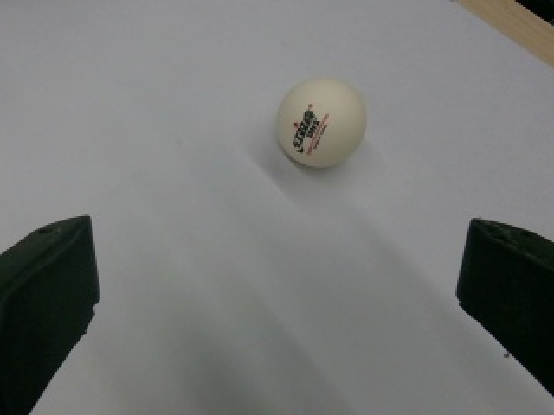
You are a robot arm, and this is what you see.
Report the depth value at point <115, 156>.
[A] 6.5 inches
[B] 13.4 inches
A
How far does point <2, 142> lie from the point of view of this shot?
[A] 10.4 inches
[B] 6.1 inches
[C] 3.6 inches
B
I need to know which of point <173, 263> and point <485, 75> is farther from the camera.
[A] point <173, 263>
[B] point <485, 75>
B
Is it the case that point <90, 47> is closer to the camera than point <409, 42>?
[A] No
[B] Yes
B
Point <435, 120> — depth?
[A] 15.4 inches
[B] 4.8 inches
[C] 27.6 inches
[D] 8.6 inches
D
